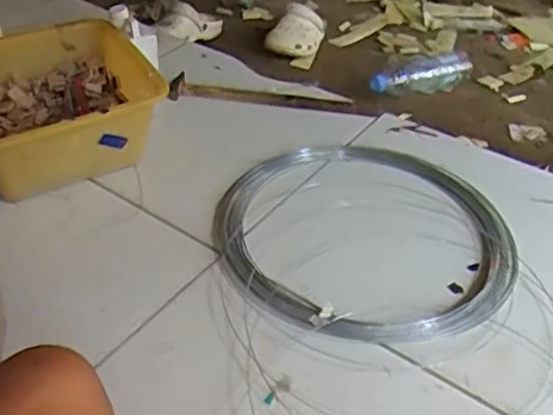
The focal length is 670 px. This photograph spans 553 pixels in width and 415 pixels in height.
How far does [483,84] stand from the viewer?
139.1cm

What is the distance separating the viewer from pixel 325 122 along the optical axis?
98.2cm

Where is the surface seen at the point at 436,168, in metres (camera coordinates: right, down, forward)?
(0.216, -0.054, 0.934)

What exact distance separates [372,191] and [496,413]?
0.300 metres

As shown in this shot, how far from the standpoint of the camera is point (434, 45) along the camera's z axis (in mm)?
1500

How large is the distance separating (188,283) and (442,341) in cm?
26.9

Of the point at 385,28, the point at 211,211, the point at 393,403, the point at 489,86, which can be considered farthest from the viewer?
the point at 385,28

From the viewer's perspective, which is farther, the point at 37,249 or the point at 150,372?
the point at 37,249

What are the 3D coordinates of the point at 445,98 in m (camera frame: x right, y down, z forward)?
(0.322, -0.211, 1.313)

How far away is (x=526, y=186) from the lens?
90.6cm

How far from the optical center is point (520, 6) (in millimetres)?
1638

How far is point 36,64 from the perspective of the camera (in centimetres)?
98.2

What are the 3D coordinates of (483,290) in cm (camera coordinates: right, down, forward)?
(22.0, 8.8, 75.1)

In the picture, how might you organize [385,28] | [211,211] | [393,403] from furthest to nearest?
[385,28] → [211,211] → [393,403]

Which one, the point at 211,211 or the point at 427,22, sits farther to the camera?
the point at 427,22

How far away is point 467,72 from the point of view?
1332mm

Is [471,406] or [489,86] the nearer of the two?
[471,406]

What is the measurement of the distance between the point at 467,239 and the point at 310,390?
0.279m

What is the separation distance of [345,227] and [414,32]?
0.883 m

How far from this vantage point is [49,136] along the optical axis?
0.763m

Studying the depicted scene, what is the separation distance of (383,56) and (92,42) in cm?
71.7

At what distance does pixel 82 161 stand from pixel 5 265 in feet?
0.556

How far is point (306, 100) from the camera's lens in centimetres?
102.1
